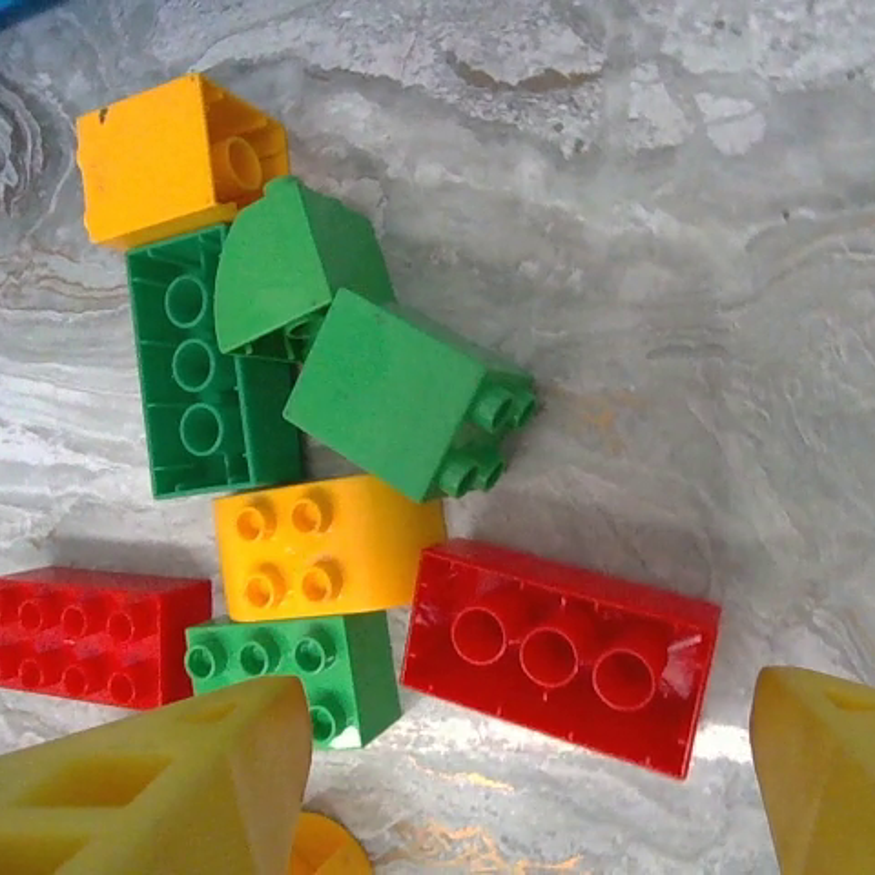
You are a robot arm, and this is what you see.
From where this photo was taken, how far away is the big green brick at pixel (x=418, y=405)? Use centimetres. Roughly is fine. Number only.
14
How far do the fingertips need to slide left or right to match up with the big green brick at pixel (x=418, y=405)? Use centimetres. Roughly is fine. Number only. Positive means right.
-2
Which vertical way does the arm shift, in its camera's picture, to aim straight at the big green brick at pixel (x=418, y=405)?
up
